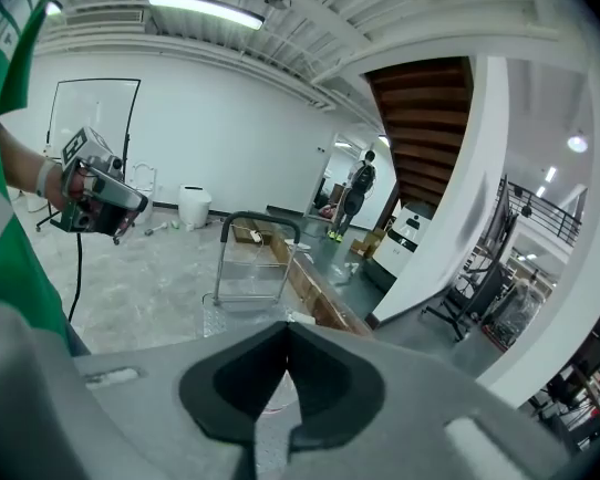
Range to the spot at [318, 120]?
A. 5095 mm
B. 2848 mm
B
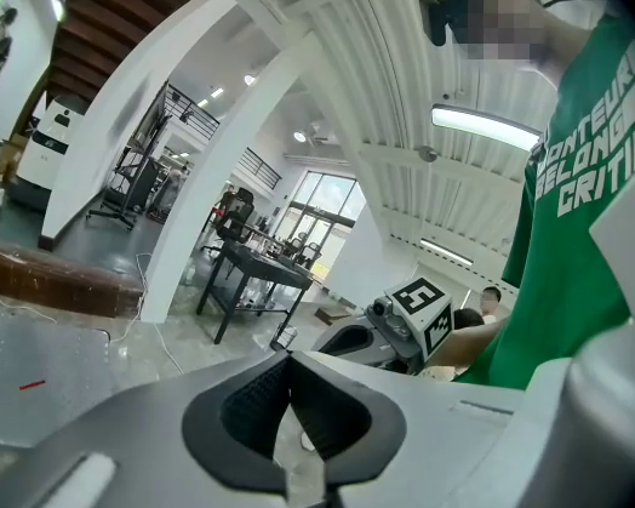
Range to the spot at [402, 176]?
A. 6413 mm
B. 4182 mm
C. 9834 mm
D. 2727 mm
D
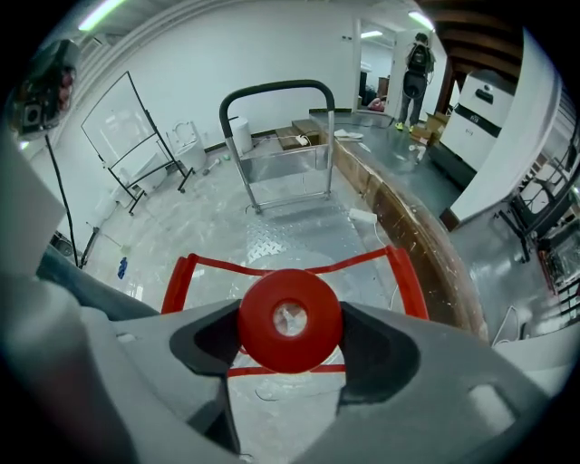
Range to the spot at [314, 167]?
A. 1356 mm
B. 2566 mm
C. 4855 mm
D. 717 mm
D
